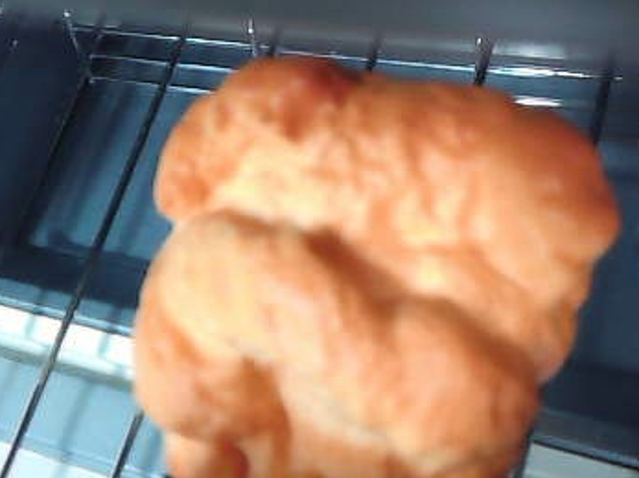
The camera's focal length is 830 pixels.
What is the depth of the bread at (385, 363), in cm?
8.7
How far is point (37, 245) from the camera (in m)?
0.25
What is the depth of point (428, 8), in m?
0.06
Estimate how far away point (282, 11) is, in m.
0.07
